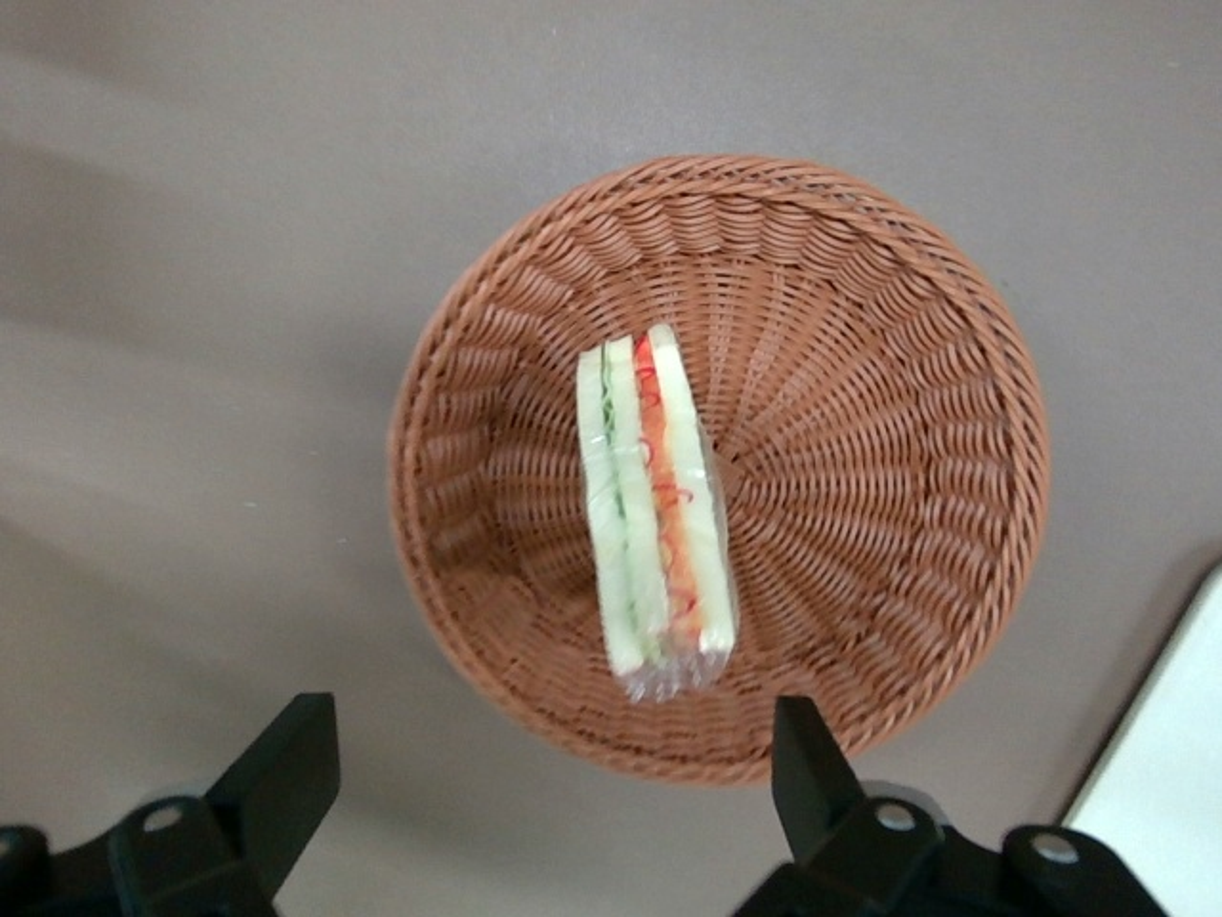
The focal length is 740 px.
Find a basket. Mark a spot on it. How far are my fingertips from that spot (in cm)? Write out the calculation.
Where the fingertips would meet: pixel (561, 705), depth ≈ 16.3 cm
Basket: pixel (879, 381), depth ≈ 35.5 cm
Forward = object depth - fingertip depth = 35.5 - 16.3 = 19.2 cm
Right of the fingertips ≈ 13.8 cm
Down from the fingertips ≈ -9.4 cm
Total distance = sqrt(forward^2 + right^2 + down^2) = sqrt(19.2^2 + 13.8^2 + (-9.4)^2) = 25.4 cm
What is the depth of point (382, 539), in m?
0.404
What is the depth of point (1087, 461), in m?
0.373
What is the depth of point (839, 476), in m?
0.367
